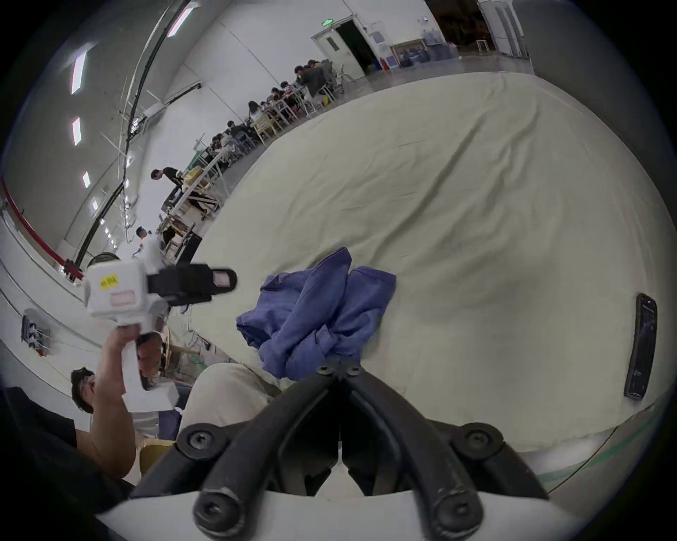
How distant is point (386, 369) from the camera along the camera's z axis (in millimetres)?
232

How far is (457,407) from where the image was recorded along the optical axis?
0.541ft

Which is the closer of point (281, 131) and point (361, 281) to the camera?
point (361, 281)

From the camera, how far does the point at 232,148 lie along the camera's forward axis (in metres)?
4.990

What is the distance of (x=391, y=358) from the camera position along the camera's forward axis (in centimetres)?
23.6

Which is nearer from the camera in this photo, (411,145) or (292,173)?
(411,145)

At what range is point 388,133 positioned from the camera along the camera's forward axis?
51.7 centimetres

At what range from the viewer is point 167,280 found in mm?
180

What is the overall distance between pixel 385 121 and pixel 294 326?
2.386ft

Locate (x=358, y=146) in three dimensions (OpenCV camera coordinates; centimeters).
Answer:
(6.3, -39.8, 56.3)

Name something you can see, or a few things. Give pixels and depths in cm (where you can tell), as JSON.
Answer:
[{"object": "light-trousered leg", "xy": [224, 395]}, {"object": "shirt", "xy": [314, 314], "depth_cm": 26.4}, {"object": "dark phone", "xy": [641, 348]}]

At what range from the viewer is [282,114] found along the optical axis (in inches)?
162.20

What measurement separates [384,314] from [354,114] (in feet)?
3.230

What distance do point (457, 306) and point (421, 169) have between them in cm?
30.0

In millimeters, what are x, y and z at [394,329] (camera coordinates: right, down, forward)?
(75, 78, 253)

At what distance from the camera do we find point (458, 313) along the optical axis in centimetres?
21.8

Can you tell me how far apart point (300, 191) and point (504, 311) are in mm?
600

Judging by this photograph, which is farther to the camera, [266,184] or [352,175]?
[266,184]
